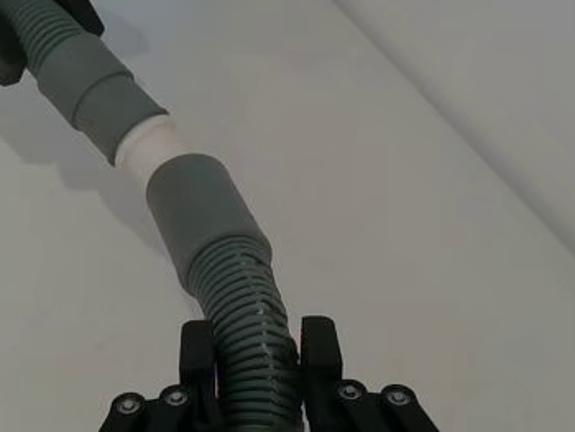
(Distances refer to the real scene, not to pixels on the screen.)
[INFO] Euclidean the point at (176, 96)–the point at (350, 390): 35 centimetres
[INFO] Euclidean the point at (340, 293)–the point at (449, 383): 7 centimetres
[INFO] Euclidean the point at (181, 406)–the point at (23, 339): 18 centimetres
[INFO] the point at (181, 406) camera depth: 15 centimetres
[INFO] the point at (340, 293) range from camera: 36 centimetres
